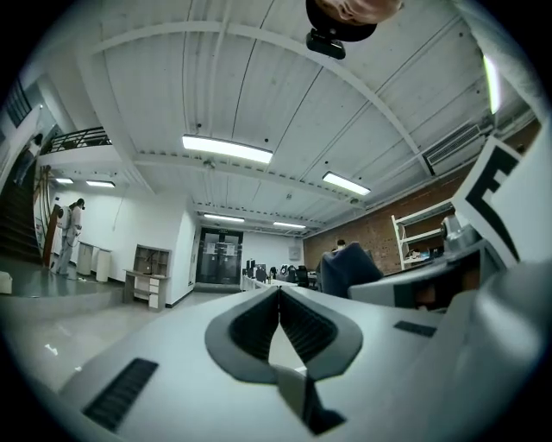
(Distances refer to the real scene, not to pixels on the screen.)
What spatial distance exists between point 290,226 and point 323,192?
2269 millimetres

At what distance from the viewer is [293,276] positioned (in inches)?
116.44

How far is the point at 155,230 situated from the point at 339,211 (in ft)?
17.707

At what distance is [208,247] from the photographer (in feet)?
15.409

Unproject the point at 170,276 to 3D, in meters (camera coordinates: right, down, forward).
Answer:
(-2.368, 1.237, 2.293)

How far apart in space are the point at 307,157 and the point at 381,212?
2724 mm

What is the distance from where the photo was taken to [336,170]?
2.408m

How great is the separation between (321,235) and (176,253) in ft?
16.601

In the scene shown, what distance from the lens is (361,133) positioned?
1565 mm

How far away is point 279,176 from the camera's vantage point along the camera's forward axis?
2602mm

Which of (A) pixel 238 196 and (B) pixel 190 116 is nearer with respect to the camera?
(B) pixel 190 116

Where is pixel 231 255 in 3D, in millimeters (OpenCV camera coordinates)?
(-1769, 1334, 4896)

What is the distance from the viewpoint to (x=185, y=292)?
3175mm

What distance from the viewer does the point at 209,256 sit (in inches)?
180.95

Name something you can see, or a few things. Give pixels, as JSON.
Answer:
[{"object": "cloth", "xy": [349, 263]}]

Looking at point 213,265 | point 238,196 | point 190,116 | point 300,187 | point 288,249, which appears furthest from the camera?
point 288,249

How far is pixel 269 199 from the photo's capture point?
3.645 meters

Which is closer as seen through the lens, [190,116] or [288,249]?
[190,116]
